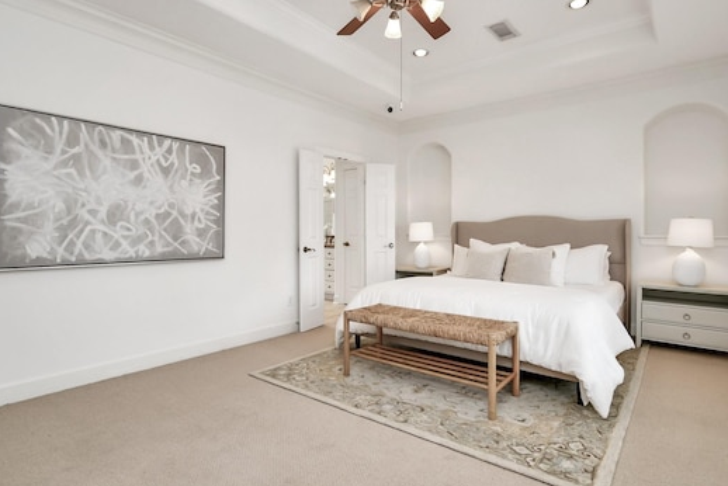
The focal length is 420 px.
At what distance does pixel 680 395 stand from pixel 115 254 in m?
4.35

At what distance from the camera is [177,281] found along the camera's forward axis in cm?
391

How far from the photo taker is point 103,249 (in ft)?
11.1

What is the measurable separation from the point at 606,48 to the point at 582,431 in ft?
11.2

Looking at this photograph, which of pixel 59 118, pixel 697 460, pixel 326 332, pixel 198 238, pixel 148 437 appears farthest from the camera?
pixel 326 332

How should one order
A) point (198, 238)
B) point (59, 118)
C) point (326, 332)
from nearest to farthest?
point (59, 118), point (198, 238), point (326, 332)

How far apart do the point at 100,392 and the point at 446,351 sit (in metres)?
2.57

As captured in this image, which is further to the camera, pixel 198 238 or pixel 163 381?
pixel 198 238

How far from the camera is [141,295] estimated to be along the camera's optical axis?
12.0ft

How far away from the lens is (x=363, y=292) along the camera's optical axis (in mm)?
3889

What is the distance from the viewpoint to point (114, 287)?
11.4 feet

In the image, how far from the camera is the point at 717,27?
3193 mm

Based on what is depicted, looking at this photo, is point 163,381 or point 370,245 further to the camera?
point 370,245

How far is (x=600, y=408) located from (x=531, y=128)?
11.9 feet

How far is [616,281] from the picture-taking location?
4355 millimetres

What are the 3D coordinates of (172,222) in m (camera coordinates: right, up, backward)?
(-1.69, 0.18, -3.82)

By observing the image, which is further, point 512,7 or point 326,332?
point 326,332

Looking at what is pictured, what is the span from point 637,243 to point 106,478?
16.1ft

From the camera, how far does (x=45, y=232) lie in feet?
10.2

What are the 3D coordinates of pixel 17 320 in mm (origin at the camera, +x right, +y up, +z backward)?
(-2354, -528, -3033)

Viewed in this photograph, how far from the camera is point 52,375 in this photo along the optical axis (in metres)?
3.17

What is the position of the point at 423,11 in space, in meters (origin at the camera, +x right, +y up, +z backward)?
(0.40, 1.55, -2.74)

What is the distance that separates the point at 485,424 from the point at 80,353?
297 centimetres
